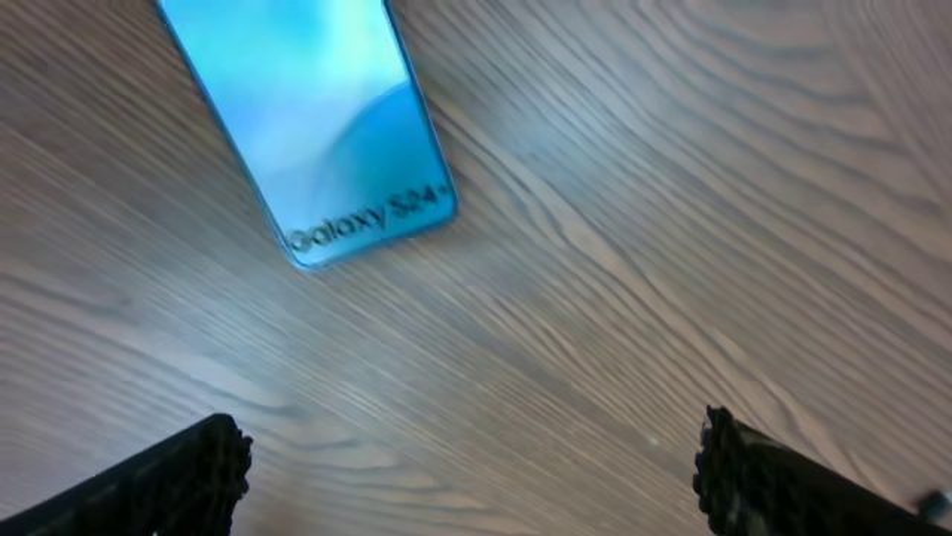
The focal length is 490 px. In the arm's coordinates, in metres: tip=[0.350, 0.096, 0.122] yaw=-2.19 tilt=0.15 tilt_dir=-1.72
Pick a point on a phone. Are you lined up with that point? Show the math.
Phone: pixel (299, 61)
Going straight down, the gripper lands at: (436, 235)
Gap right in the image ≈ -0.048 m
Gap up in the image ≈ 0.070 m
Image right, in the arm's axes = (cos(yaw), sin(yaw)) = (cos(-2.19), sin(-2.19)) = (-0.580, -0.814)
Image up, in the arm's axes = (-sin(yaw), cos(yaw)) = (0.814, -0.580)
Move = gap right × image right + gap up × image up = -0.048 × (-0.580, -0.814) + 0.070 × (0.814, -0.580) = (0.085, -0.002) m
Target = tip + move = (0.350, 0.096) + (0.085, -0.002) = (0.435, 0.094) m
Distance to move = √(0.085² + (-0.002)²) = 0.085 m
Lined up (within 0.02 m)? 0.085 ≥ 0.02, so no
